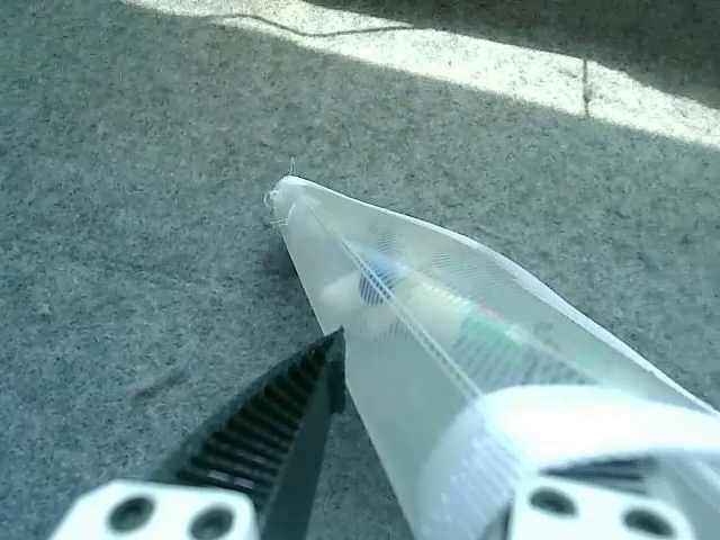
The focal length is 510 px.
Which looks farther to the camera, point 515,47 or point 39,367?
point 515,47

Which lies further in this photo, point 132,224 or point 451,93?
point 451,93

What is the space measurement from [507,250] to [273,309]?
0.138m

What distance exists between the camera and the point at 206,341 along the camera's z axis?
0.275m

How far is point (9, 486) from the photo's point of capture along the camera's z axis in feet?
0.829

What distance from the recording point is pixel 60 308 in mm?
278

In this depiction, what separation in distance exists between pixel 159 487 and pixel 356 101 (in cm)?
28.0

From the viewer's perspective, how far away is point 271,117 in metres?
0.314

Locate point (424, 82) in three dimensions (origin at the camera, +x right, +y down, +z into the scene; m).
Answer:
(0.042, -0.119, 0.324)

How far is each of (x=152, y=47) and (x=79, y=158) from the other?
0.279ft

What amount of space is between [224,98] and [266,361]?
0.540 ft

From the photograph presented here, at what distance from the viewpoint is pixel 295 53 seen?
327 mm

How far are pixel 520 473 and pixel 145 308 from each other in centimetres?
24.3

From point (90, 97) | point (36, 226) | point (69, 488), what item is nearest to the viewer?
point (69, 488)

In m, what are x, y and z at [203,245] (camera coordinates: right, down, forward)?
(-0.089, -0.013, 0.290)

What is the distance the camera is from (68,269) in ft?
0.933

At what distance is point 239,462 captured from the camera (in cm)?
8.9

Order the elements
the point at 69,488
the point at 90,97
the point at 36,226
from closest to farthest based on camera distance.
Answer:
the point at 69,488 < the point at 36,226 < the point at 90,97

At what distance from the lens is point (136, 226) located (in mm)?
292

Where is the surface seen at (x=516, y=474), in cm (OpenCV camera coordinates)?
(2.6, 3.3, 8.3)

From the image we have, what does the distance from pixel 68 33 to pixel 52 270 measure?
0.519ft

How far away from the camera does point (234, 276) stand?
0.286 metres

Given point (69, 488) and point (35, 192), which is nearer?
point (69, 488)
